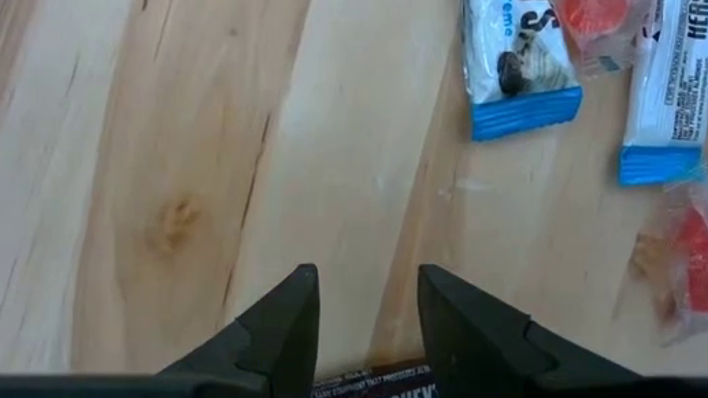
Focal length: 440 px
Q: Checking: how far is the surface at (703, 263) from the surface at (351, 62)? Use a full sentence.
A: A straight line from the surface at (703, 263) to the surface at (351, 62) would be 5.7in long.
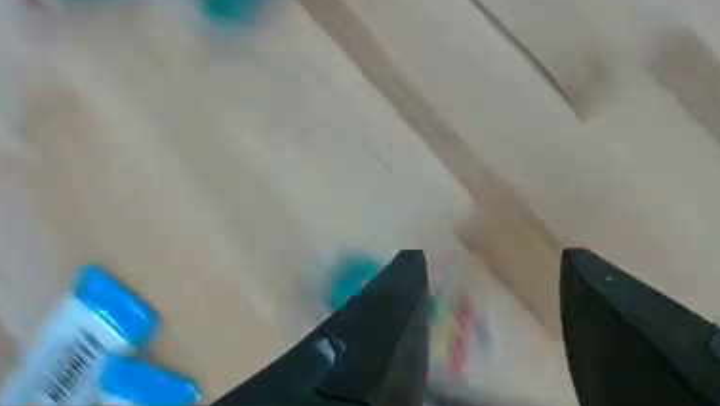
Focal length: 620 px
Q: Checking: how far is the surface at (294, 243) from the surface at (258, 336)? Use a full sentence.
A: A straight line from the surface at (294, 243) to the surface at (258, 336) would be 1.5in long.
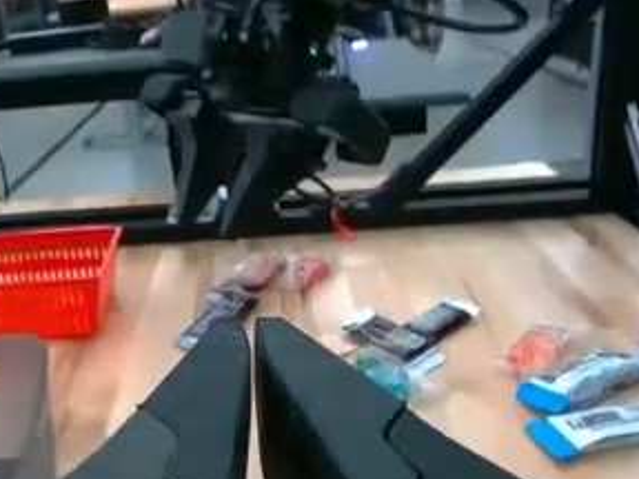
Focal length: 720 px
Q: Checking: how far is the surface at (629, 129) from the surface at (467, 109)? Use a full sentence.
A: A straight line from the surface at (629, 129) to the surface at (467, 109) would be 5.8in long.
